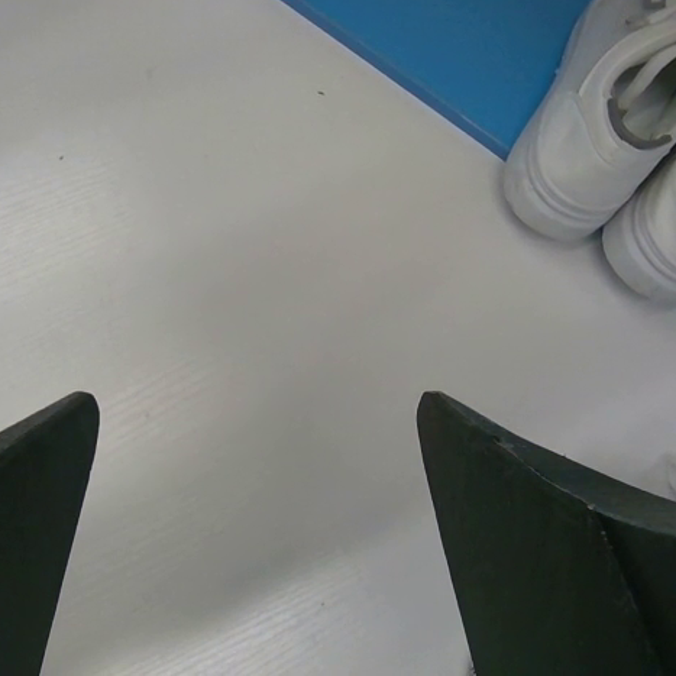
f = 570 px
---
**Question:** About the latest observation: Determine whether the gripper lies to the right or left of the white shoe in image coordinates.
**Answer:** left

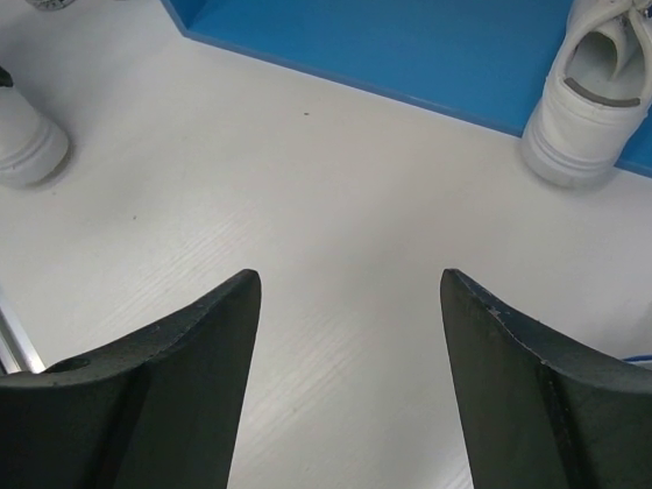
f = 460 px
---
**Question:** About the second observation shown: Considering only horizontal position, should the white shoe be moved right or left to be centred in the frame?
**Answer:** left

